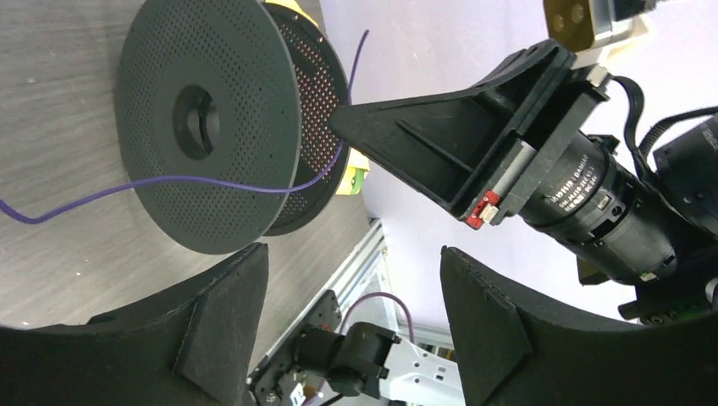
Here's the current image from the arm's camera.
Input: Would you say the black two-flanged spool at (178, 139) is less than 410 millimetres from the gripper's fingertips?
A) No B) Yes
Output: B
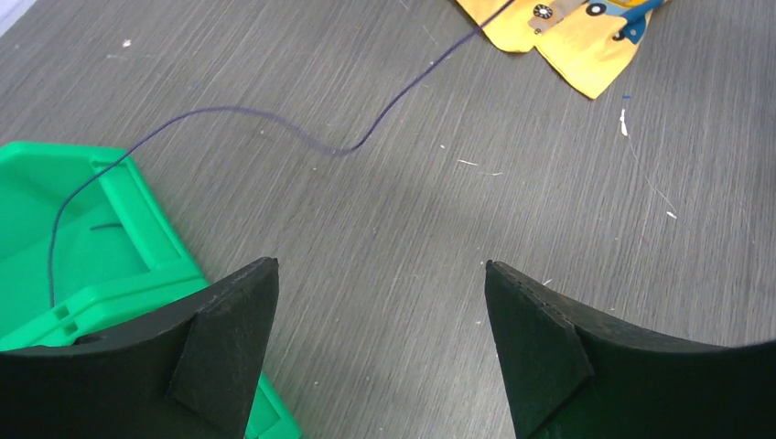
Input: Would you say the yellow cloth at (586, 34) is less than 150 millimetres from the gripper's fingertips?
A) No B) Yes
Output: A
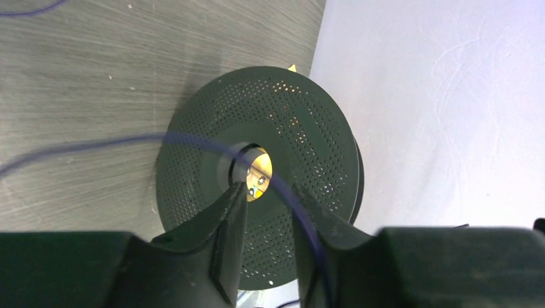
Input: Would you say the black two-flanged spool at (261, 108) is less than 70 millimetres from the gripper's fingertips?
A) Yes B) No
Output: B
